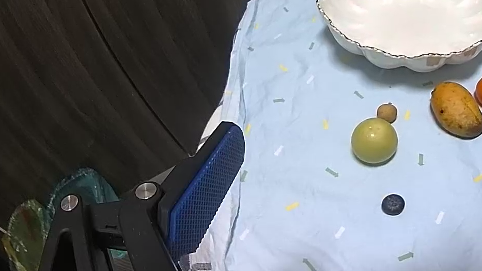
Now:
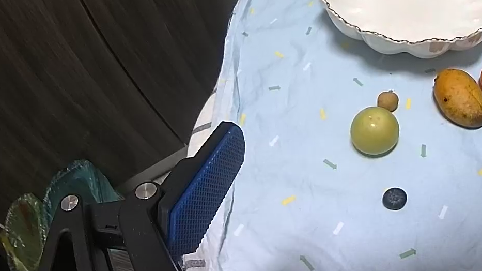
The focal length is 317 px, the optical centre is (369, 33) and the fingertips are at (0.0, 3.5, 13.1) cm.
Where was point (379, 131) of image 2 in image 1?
[378, 141]
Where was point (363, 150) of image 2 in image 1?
[363, 159]
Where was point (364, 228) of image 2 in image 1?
[365, 232]
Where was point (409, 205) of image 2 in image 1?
[407, 210]
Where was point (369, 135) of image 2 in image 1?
[368, 145]
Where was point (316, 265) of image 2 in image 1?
[319, 267]
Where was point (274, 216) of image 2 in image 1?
[278, 221]
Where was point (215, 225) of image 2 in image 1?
[219, 228]
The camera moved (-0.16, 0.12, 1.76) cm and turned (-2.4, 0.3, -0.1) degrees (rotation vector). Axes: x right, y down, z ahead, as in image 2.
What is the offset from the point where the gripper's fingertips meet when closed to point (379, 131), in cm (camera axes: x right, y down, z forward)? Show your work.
Match in image 1: (378, 141)
Lens distortion: small
Without the rotation = (378, 141) rotated by (2.4, -0.3, 0.1) degrees = (376, 126)
Disparity in y = 126 - 131 = -5 px, too small to triangulate
Depth by eye ~ 28.3 cm
Right of the camera ~ 0.9 cm
Down from the camera ~ 9.0 cm
Offset = (right, down, depth) - fingertips = (0.9, 9.0, 28.3) - (0.0, 3.5, 13.1) = (0.9, 5.5, 15.2) cm
Between the fingers? no
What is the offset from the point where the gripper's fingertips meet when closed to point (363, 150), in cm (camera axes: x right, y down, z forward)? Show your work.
Match in image 1: (363, 159)
Lens distortion: small
Without the rotation = (363, 159) rotated by (2.4, -0.3, 0.1) degrees = (361, 144)
Disparity in y = 144 - 150 = -6 px, too small to triangulate
Depth by eye ~ 28.8 cm
Right of the camera ~ -0.6 cm
Down from the camera ~ 11.1 cm
Offset = (right, down, depth) - fingertips = (-0.6, 11.1, 28.8) - (0.0, 3.5, 13.1) = (-0.6, 7.6, 15.7) cm
Between the fingers? no
